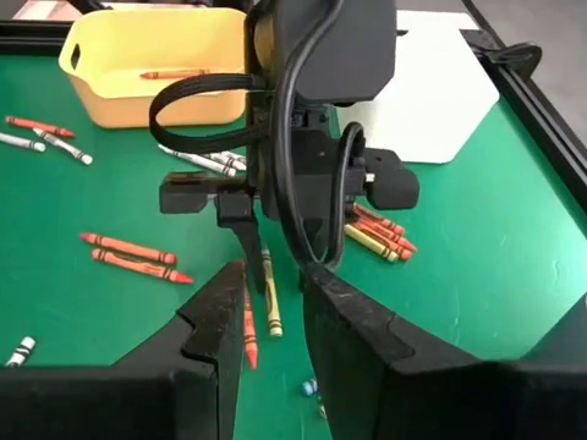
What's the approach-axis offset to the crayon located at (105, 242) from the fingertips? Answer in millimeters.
221 millimeters
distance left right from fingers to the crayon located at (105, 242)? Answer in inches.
left: 5 inches
